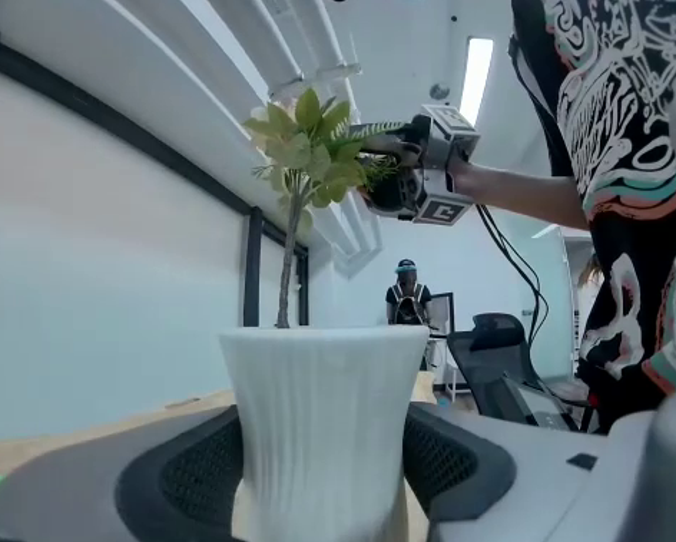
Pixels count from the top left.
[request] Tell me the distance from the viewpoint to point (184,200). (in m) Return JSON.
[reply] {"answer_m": 0.99}
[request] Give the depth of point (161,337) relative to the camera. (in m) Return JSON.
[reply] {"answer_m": 0.78}
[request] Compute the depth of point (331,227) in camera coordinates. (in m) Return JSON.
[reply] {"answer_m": 2.38}
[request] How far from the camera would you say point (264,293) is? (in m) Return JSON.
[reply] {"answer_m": 1.62}
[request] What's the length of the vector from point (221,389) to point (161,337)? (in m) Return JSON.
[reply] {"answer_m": 0.51}
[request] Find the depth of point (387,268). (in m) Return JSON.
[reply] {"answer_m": 2.99}
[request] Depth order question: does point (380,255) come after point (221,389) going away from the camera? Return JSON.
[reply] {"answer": true}
